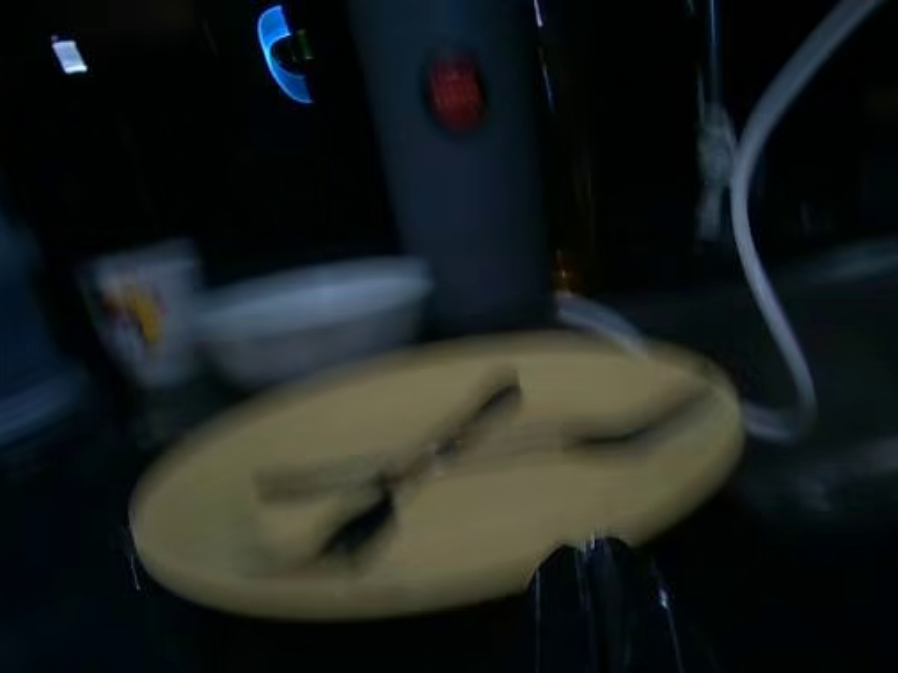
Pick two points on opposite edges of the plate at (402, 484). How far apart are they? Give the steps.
Real size ≈ 19.1 cm
Endpoints: (135, 545), (739, 408)
Size in pixels = √((739 − 135)² + (545 − 408)²) = 619 px
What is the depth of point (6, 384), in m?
0.430
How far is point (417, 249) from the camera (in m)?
0.532
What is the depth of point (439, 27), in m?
0.461
